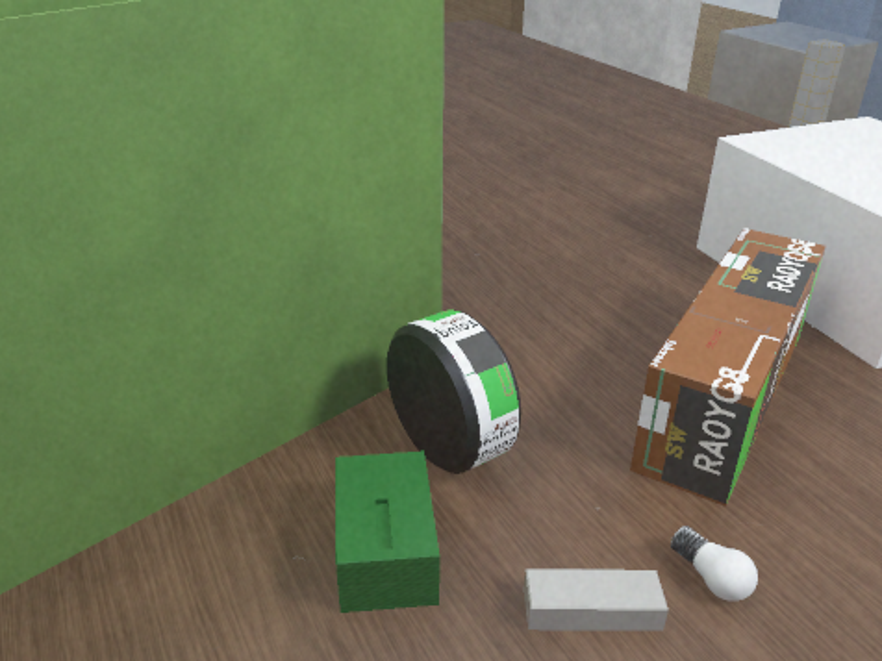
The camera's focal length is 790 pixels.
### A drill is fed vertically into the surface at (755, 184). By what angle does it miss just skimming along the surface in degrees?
0

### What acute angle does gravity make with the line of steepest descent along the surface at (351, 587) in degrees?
0

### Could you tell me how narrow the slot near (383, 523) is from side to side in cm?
0.6

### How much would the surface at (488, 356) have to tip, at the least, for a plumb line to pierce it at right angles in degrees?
35

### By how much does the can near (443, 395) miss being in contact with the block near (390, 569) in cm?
1.6

